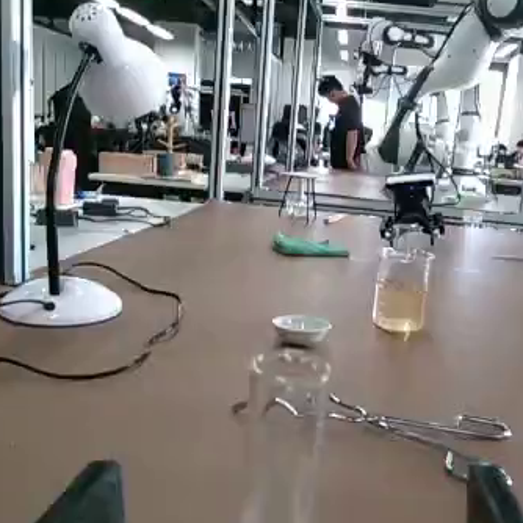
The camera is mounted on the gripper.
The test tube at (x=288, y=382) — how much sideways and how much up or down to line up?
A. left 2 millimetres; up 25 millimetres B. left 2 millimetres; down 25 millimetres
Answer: A
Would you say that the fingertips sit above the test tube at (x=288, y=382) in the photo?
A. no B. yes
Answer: A
